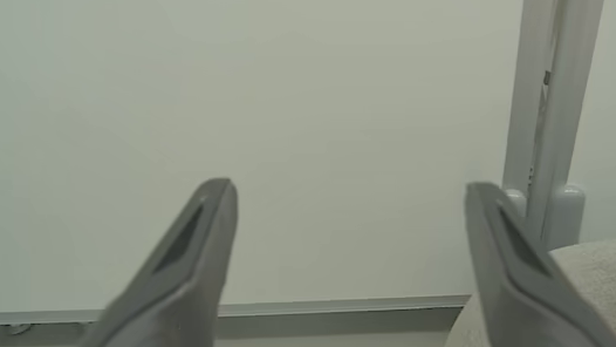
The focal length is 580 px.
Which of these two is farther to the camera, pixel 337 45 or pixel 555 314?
pixel 337 45

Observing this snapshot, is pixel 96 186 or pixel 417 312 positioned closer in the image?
pixel 96 186

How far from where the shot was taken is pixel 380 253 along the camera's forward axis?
68.2 centimetres

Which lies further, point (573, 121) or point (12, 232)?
point (12, 232)

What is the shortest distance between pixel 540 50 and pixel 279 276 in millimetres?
390

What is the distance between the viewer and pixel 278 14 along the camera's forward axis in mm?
549

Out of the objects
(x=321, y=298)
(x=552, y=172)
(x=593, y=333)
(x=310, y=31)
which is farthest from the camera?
(x=321, y=298)

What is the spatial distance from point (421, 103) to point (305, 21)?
0.484 feet

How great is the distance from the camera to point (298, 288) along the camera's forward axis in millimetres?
711

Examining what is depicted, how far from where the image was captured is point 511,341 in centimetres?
8.6

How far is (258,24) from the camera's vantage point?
0.553 m

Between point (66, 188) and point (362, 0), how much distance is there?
1.251 feet

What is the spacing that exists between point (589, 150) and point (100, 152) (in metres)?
0.530

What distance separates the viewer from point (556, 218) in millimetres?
640

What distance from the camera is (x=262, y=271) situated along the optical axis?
698 mm

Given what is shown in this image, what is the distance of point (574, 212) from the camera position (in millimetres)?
634

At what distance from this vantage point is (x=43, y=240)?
0.678 m

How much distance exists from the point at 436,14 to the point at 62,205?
0.457 meters

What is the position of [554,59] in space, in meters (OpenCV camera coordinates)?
(0.252, -0.117, 0.571)

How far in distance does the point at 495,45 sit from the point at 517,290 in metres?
0.522

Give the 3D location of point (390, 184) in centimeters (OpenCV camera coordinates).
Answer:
(9.3, 1.2, 63.8)

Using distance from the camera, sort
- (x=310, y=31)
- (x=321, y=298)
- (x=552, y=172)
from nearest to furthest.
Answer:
(x=310, y=31) → (x=552, y=172) → (x=321, y=298)

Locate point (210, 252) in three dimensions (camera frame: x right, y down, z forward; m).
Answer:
(-0.016, 0.013, 0.096)
